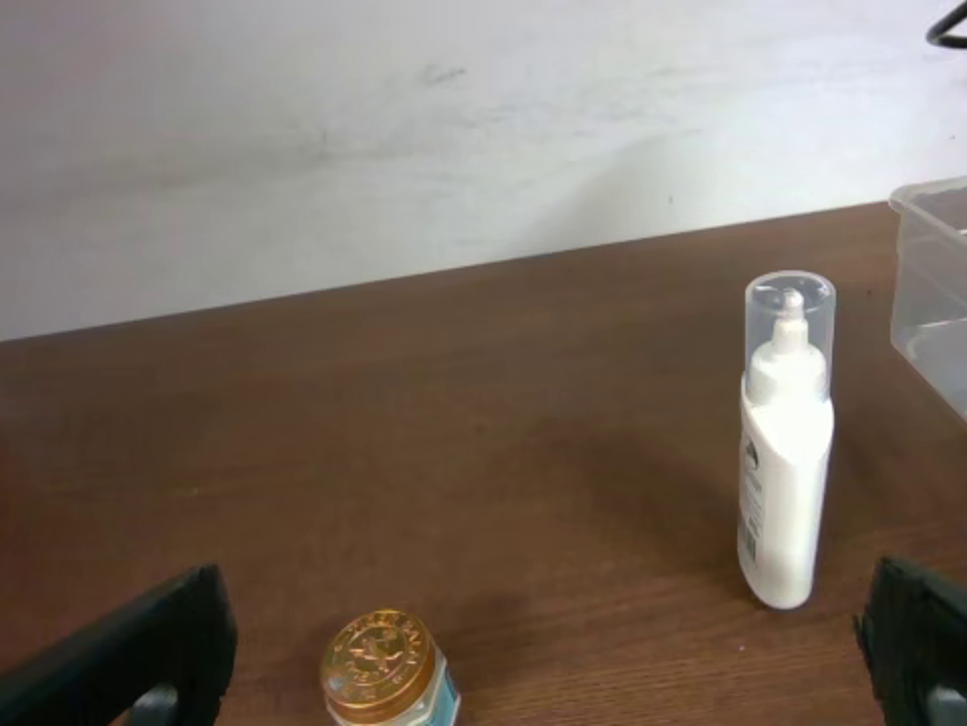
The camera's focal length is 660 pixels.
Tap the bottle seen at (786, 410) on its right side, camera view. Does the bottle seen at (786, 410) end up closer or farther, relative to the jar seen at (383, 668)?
closer
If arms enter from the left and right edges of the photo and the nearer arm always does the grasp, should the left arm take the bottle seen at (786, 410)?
no
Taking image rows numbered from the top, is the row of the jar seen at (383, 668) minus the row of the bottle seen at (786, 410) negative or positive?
positive
